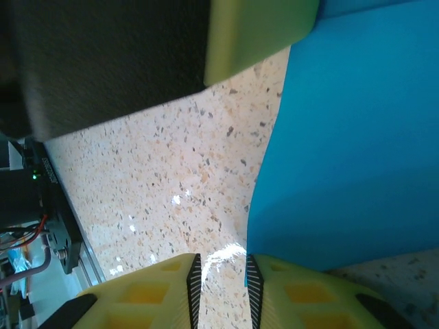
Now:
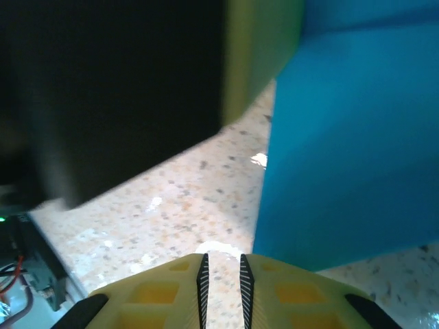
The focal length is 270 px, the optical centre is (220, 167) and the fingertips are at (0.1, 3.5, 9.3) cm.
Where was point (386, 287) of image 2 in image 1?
[431, 299]
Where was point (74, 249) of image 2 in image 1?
[92, 216]
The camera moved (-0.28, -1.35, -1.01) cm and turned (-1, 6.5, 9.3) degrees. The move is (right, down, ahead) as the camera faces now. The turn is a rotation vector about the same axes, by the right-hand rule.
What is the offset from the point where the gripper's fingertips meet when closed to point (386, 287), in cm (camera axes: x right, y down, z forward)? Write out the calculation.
Match in image 1: (431, 299)
Lens distortion: small
With the camera's turn undone = (431, 299) rotated by (1, -6.5, -9.3) degrees = (400, 253)
Parallax in y = 253 − 287 = -34 px
Pixels from centre = 253 − 167 = 86 px
Depth = (focal length × move down − pixels from centre × move ahead) / parallax = (270 × (-1.35) − 86 × (-1.01)) / (-34) = (-364.5 − (-86.86)) / (-34) = -277.64 / (-34) = 8.2 cm
Right of the camera = (x − centre x) × depth / focal length = (386 − 220) × 8.2 / 270 = 5.0 cm
Down from the camera = (y − centre y) × depth / focal length = (287 − 167) × 8.2 / 270 = 3.6 cm
Offset = (right, down, depth) − fingertips = (5.0, 3.6, 8.2) − (0.1, 3.5, 9.3) = (4.9, 0.1, -1.1) cm
Between the fingers? maybe
